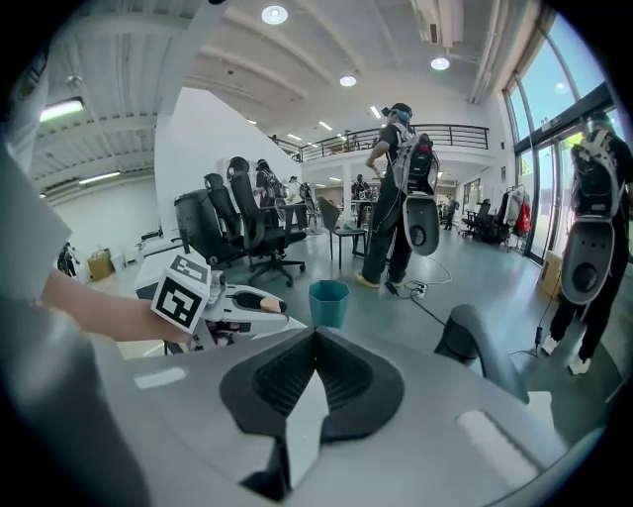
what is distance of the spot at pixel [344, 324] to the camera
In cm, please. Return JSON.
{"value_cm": 92.7}

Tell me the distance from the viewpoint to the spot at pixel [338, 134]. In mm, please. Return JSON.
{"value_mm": 4784}

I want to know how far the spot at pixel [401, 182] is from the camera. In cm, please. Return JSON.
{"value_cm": 87.9}

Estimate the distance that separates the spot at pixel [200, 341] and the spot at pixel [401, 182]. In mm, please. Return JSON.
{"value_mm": 1194}

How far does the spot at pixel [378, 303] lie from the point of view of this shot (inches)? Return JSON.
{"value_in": 42.9}

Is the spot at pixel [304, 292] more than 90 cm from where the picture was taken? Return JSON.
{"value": true}

